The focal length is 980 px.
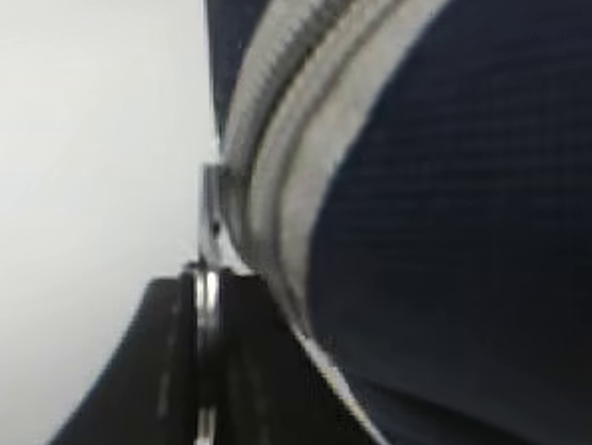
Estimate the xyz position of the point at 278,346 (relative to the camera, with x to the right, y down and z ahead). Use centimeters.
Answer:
(-0.2, 1.2, 9.9)

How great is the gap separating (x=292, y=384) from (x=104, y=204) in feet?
0.74

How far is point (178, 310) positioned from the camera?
10.6cm

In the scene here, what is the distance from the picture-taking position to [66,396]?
0.930 feet

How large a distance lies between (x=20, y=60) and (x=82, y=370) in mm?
120

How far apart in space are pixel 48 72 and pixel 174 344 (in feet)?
0.84

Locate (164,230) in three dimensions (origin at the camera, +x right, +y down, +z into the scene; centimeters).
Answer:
(-4.0, 0.3, 29.9)

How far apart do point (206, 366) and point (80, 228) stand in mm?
211

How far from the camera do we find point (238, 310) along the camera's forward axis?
107 millimetres

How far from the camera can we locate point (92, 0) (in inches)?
13.59

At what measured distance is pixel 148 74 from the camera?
1.068ft

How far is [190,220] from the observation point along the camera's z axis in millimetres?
298

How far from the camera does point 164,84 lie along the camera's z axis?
322 millimetres

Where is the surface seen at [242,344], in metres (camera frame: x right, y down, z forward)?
(-0.005, 0.012, 0.099)

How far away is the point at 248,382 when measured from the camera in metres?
0.09

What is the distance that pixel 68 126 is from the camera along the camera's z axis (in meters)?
0.32
